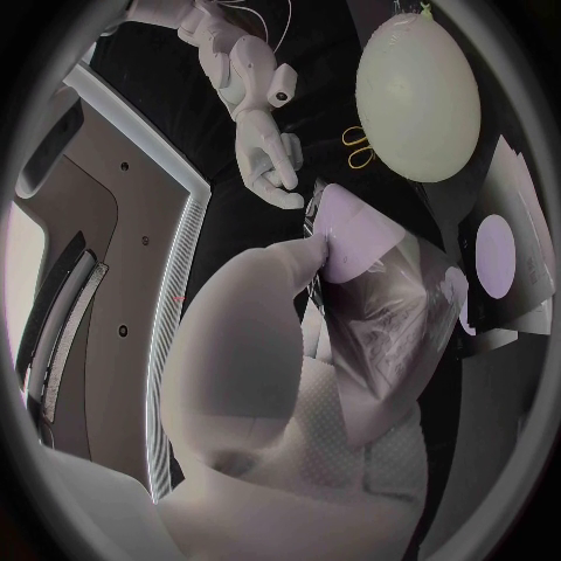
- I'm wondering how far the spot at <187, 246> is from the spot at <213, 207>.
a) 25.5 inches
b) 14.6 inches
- b
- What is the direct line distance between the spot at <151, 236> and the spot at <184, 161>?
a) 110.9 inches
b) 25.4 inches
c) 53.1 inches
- b
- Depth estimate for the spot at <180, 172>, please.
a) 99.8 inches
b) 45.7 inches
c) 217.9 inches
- b
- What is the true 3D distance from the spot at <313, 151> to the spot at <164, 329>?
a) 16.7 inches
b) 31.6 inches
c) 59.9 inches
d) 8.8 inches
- c
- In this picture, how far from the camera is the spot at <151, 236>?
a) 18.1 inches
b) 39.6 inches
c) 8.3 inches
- b
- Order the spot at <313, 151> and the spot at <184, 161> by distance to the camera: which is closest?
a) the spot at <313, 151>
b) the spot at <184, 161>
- a
